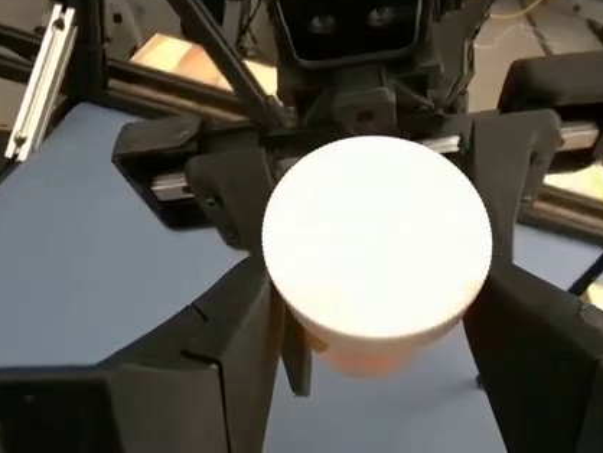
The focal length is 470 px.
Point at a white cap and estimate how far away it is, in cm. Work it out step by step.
Position in the image: (378, 235)
Edges: (263, 245), (491, 245)
Span in pixels = 491 - 263 = 228 px
True span ~ 4.3 cm
Depth = focal length * true span / span in pixels = 470 * 4.3 / 228 = 8.9 cm
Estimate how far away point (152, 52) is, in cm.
58.2
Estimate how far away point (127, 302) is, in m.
0.365
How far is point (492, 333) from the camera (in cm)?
8.9
